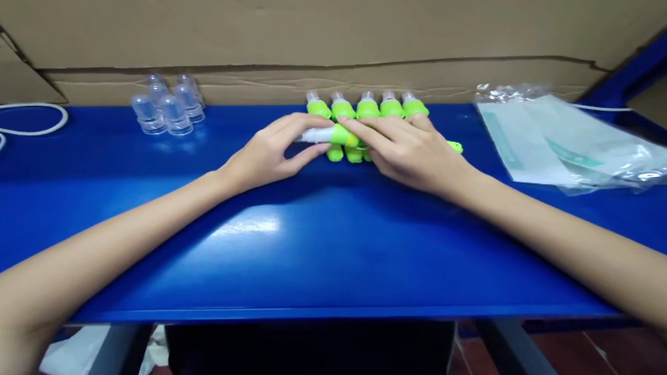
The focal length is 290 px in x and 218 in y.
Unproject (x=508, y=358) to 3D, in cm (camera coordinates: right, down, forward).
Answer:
(20.9, 27.7, 44.9)

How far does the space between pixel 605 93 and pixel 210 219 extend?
2.232ft

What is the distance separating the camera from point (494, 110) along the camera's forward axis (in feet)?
1.624

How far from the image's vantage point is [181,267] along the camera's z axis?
26.1 cm

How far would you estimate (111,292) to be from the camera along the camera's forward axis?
23.4cm

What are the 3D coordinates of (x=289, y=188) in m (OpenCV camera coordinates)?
(-0.055, 0.002, 0.348)

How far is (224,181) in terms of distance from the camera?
286 mm

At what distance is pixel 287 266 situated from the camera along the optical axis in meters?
0.283

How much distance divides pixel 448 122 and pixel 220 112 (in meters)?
0.417

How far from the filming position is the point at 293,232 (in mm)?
306

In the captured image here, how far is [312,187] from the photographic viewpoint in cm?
35.4

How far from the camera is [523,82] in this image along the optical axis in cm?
50.3

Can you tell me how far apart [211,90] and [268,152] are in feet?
0.838

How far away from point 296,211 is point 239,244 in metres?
0.077

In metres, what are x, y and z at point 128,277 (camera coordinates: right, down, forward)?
(-0.183, 0.106, 0.243)

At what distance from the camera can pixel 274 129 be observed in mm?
282
